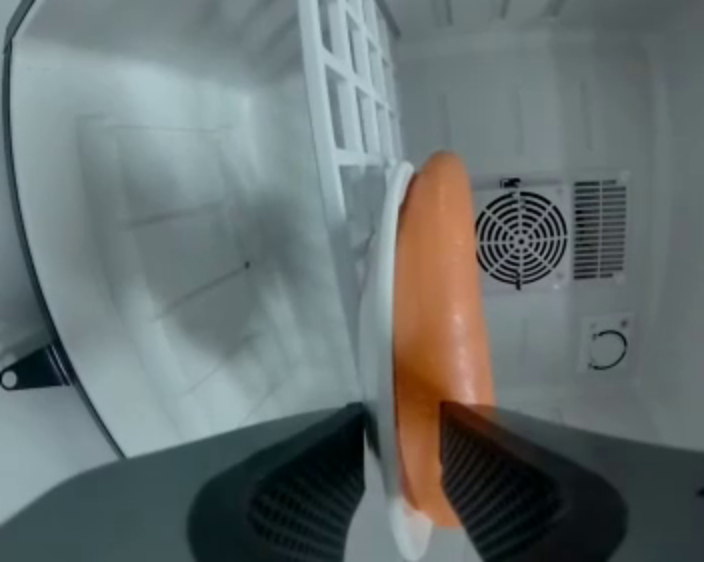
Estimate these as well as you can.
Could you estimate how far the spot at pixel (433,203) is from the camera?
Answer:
0.105 m from the camera.
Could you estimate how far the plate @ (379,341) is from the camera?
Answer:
0.099 m from the camera.
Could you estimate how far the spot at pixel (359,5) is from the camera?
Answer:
0.116 m from the camera.
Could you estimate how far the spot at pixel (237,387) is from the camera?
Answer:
0.270 m from the camera.
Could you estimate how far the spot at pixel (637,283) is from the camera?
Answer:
0.203 m from the camera.
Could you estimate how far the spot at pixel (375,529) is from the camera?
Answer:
0.196 m from the camera.
